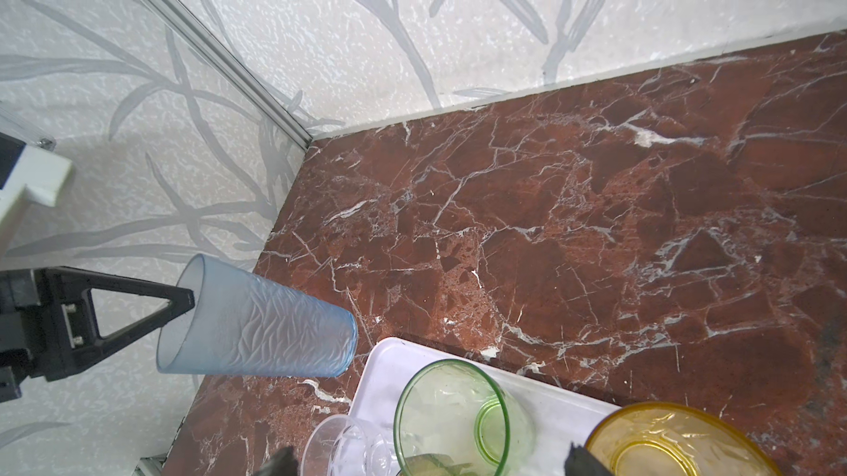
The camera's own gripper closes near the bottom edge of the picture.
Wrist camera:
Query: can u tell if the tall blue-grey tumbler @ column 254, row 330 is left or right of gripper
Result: Left
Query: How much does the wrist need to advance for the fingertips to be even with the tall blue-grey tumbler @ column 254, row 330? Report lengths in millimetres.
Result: 137 millimetres
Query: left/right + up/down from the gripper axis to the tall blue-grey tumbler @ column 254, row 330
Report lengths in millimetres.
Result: Left by 135 millimetres, down by 50 millimetres
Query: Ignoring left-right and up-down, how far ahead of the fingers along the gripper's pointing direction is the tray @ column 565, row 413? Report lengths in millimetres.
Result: 155 millimetres
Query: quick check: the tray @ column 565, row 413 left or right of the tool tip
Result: Right
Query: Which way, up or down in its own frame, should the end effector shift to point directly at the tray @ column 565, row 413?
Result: Down
